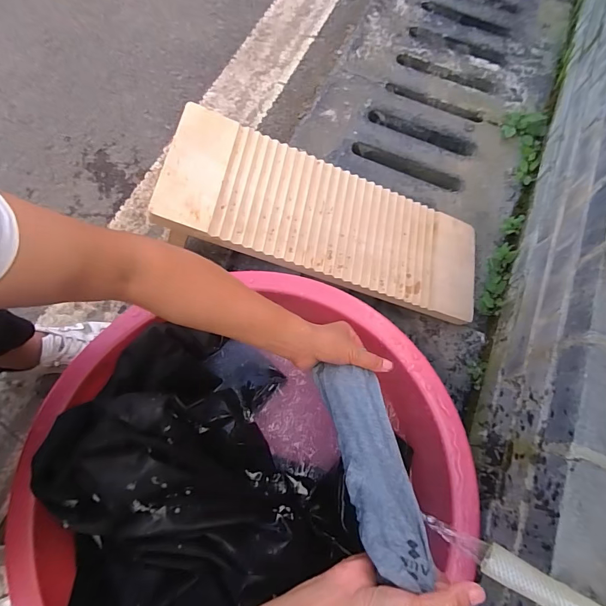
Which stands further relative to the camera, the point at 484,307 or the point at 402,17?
the point at 402,17

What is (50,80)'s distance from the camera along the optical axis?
0.849 meters

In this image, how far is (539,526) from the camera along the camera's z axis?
361 mm

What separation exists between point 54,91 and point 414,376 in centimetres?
95.0

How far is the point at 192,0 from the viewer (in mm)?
952

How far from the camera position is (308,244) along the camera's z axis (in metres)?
0.584

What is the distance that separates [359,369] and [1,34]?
3.671 ft

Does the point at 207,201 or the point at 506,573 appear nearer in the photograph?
the point at 506,573

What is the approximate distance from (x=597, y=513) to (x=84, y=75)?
115.8cm

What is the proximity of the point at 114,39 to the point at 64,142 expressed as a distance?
12.15 inches

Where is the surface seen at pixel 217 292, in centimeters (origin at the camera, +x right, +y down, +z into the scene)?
(-9.0, -1.1, 39.9)

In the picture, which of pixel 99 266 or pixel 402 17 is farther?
pixel 402 17

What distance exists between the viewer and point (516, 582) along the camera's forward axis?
1.035 ft

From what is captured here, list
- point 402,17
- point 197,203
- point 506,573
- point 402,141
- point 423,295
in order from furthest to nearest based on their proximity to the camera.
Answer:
point 402,17 > point 402,141 > point 423,295 > point 197,203 > point 506,573

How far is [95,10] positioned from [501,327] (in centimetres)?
116.1

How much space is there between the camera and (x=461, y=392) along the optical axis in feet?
2.121

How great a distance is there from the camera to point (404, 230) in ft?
2.200

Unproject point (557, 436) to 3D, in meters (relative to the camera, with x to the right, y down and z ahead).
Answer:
(0.261, 0.137, 0.392)

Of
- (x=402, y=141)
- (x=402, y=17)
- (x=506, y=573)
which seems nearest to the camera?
(x=506, y=573)

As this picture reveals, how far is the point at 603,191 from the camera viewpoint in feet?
1.639

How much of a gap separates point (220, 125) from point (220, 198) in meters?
0.123

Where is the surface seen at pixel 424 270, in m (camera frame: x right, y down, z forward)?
(0.212, -0.057, 0.666)

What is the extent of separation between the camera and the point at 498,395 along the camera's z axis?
21.76 inches
